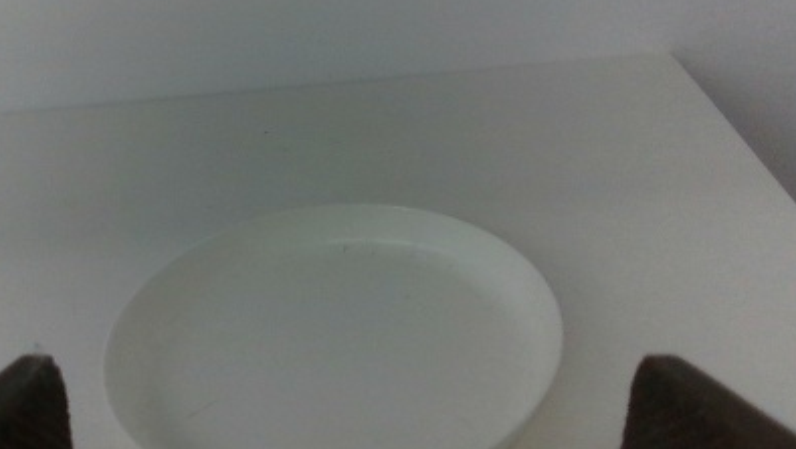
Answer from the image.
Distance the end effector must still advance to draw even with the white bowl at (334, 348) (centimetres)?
~23.3 cm.
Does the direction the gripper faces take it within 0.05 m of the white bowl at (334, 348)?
No.
